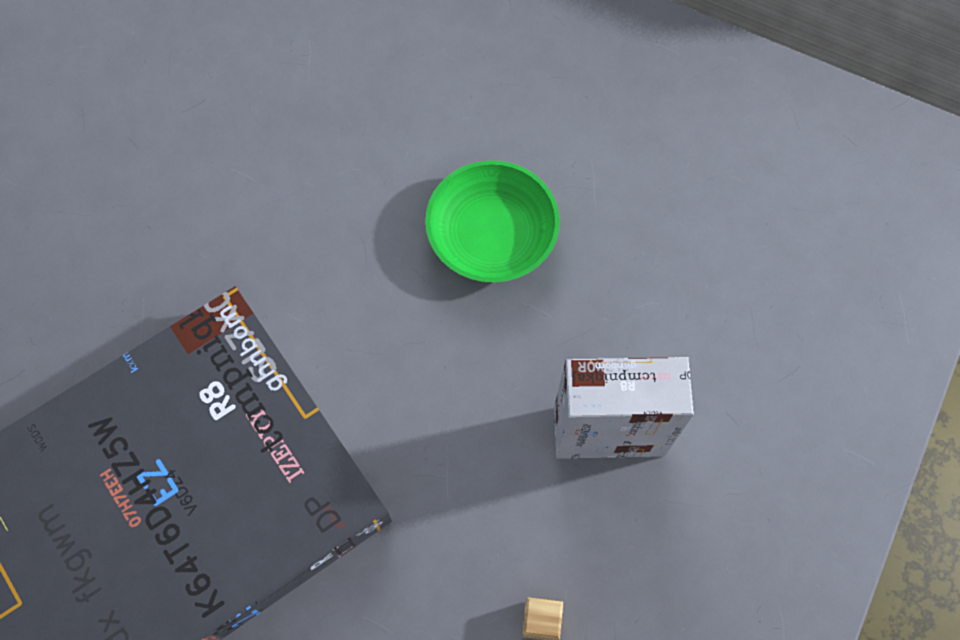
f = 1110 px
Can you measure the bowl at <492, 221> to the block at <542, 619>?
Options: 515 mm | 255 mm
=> 255 mm
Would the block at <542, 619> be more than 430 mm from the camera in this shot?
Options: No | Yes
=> Yes
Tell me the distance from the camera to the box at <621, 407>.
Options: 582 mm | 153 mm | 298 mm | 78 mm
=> 582 mm
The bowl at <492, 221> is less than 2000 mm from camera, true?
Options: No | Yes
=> Yes
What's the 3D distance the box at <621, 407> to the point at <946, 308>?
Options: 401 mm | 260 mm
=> 260 mm
